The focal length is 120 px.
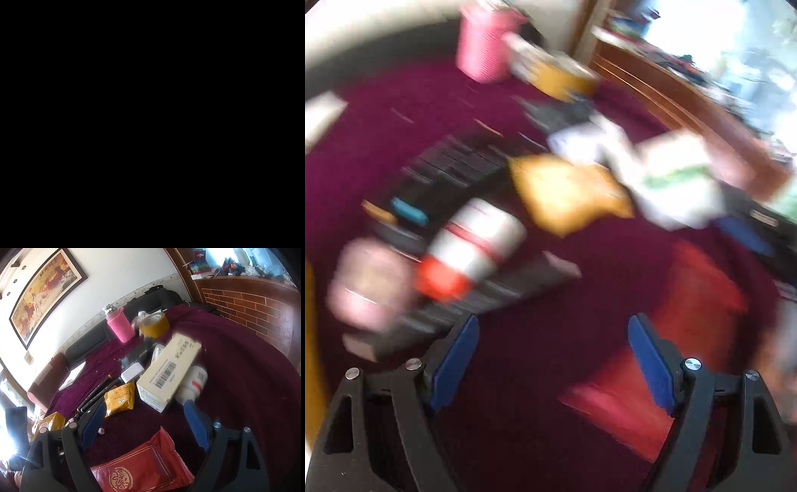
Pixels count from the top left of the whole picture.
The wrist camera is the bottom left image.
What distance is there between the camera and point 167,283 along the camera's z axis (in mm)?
1280

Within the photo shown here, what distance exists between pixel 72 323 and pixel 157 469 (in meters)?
1.92

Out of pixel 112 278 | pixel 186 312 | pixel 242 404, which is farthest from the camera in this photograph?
pixel 112 278

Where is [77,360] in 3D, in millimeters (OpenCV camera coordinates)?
(-1034, -134, 1420)

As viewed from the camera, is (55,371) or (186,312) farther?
(55,371)

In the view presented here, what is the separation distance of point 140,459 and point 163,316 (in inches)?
15.22

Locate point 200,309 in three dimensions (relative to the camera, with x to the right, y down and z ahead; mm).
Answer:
(190, -228, 370)

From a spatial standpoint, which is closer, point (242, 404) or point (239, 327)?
point (242, 404)

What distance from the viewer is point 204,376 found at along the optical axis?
6.22 inches

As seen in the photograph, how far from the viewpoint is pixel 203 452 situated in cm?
10.2

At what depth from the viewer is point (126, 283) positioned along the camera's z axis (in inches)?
48.02

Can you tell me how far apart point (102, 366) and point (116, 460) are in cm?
37.1

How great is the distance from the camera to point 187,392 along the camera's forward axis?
0.15m

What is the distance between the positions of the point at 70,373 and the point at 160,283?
1.53 metres

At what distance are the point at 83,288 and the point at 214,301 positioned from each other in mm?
1625

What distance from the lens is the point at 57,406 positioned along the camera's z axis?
0.39m

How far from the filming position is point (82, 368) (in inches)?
21.57

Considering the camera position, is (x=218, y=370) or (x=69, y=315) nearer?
(x=218, y=370)

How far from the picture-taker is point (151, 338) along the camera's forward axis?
31.4 cm

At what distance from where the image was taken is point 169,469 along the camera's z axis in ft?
0.30

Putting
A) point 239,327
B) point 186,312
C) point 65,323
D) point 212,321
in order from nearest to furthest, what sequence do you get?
point 239,327 → point 212,321 → point 186,312 → point 65,323

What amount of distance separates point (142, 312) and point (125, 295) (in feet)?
3.71

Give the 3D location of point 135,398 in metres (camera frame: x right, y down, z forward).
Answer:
(-0.029, 0.057, 0.221)
